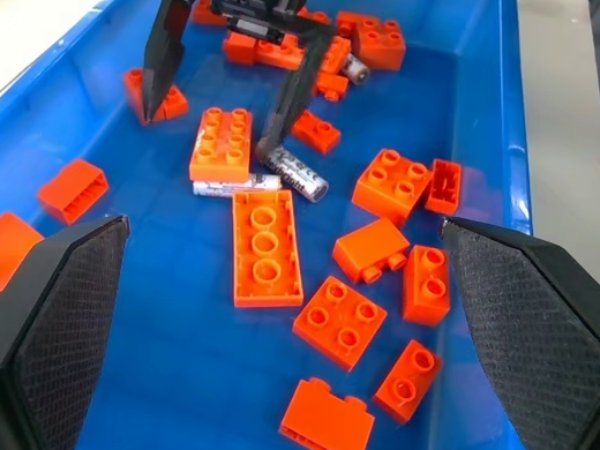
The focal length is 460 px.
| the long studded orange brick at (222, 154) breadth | 3 centimeters |
